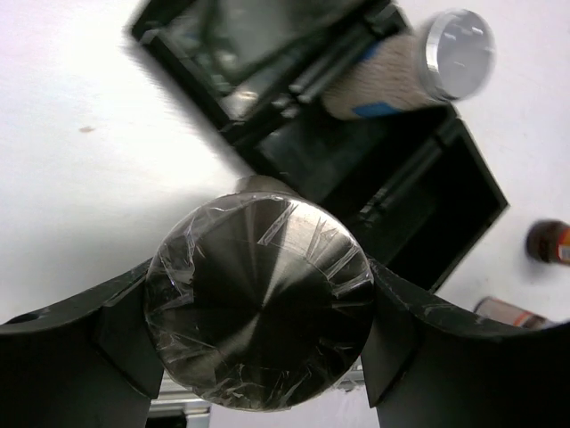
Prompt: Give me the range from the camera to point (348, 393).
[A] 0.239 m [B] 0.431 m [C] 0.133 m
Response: [B]

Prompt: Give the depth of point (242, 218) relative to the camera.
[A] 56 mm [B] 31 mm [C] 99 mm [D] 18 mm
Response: [C]

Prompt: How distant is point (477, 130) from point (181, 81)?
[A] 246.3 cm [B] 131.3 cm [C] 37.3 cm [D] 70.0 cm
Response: [C]

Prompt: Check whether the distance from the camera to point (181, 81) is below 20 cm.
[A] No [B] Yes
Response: [A]

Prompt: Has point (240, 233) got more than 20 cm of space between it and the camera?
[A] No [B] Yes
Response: [A]

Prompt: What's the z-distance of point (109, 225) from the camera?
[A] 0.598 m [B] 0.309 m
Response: [B]

